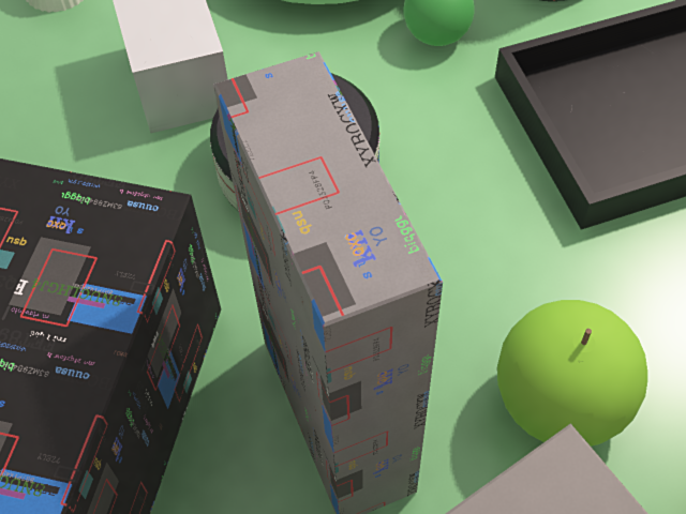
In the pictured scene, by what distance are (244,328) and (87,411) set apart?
13.4cm

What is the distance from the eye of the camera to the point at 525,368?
1.344ft

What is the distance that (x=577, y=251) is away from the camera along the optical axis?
49.8 cm

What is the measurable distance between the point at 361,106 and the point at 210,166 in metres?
0.088

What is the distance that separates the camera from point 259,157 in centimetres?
30.2

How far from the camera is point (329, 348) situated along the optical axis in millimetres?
285

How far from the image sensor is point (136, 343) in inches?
14.65

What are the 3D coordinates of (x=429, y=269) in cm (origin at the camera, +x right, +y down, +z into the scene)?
(2.4, 0.3, 28.0)

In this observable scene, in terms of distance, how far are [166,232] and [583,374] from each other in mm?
175

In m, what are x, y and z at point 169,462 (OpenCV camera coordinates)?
(-0.076, 0.091, 0.445)

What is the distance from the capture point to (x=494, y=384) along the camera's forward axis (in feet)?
1.510

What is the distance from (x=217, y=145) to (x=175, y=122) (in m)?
0.057

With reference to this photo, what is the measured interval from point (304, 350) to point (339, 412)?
0.023 m

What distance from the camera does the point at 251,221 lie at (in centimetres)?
35.0

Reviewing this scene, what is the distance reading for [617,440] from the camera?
0.444 m

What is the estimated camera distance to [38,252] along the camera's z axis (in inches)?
15.30

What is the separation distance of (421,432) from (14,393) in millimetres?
147

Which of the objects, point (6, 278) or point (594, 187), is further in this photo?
point (594, 187)

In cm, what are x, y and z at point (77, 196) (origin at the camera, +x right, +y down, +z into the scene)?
(-10.6, -2.4, 40.2)
